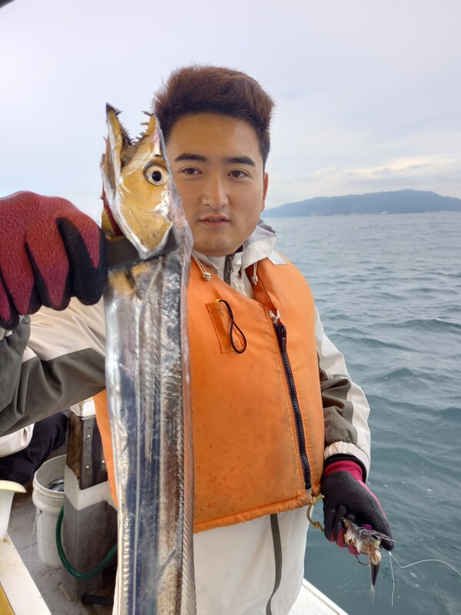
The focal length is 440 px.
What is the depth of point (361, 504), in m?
0.730
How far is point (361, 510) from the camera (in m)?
0.730
